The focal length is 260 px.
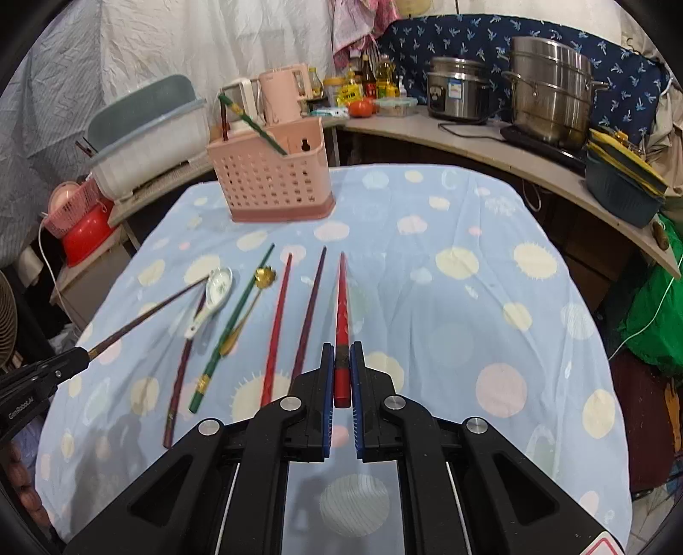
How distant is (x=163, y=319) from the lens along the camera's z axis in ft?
0.93

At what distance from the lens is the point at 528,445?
0.14 meters

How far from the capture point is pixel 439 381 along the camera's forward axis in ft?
0.64

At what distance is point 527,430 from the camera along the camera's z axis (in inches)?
5.73

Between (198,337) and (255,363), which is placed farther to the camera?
(198,337)

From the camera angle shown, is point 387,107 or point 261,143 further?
point 387,107

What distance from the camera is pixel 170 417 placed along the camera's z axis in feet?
0.61

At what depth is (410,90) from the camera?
3.691ft

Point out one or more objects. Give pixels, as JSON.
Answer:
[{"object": "red chopstick", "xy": [341, 308]}]

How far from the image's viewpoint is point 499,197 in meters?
0.37

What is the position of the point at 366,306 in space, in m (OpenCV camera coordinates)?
(0.022, 0.019, 0.261)

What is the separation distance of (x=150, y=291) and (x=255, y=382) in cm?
25.1

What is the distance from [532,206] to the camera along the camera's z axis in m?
0.51

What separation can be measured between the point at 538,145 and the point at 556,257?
19.99 inches

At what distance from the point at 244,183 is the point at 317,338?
0.920 ft

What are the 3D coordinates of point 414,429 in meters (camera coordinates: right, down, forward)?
(0.019, 0.037, 0.061)

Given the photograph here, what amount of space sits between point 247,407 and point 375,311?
14.9cm

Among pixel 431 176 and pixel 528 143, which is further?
pixel 528 143
